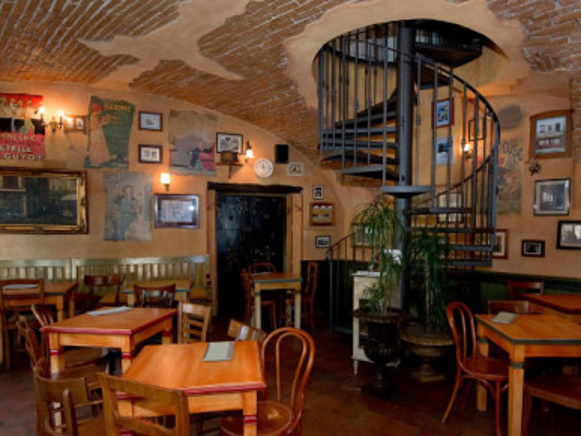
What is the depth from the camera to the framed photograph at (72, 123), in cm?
565.6
